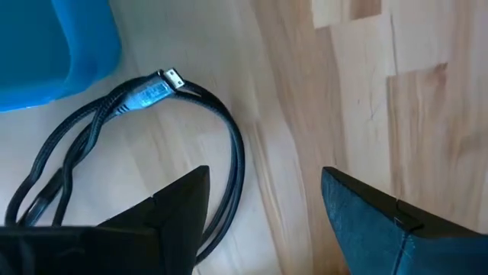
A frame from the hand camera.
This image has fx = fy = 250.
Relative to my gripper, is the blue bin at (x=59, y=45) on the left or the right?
Left.
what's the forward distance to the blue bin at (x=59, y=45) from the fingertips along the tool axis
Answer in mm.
59mm.
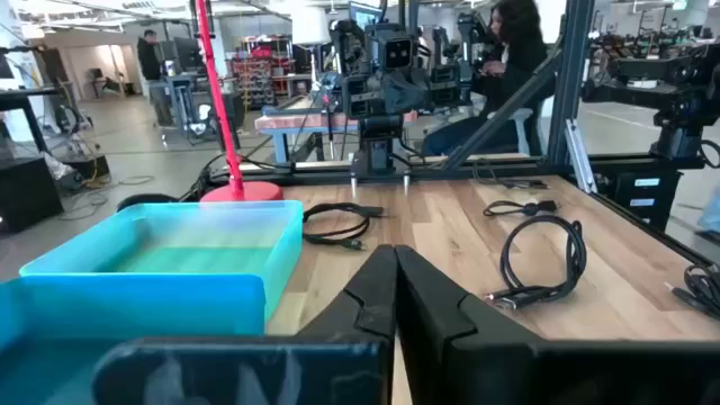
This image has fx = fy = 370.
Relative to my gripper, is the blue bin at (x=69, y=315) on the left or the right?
Left.
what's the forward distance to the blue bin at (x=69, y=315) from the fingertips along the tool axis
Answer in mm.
196mm.
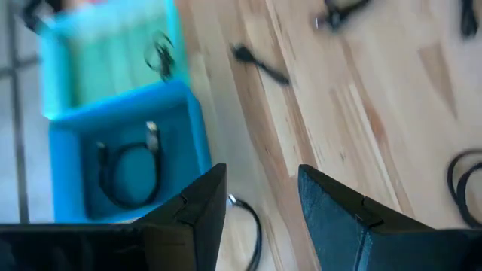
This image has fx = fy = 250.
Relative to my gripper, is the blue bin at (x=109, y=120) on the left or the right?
Left.
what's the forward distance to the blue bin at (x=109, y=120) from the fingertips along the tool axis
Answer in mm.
325mm.
